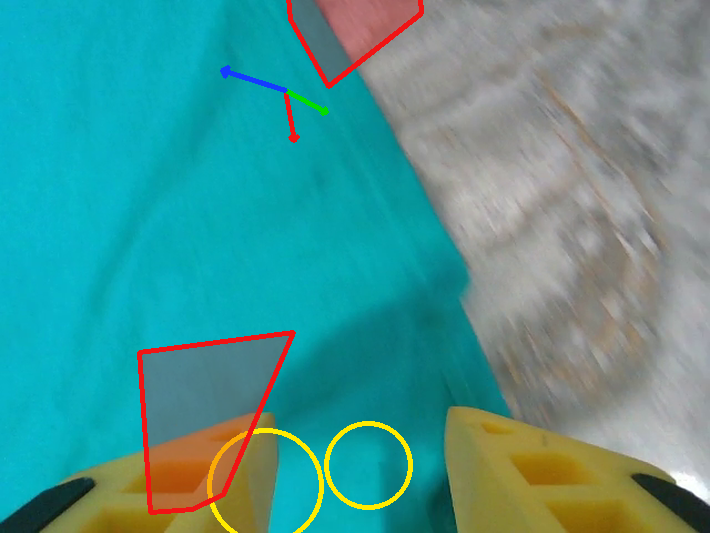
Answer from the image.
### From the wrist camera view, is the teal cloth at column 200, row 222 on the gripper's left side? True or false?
true

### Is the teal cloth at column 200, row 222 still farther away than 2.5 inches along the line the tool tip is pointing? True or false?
true

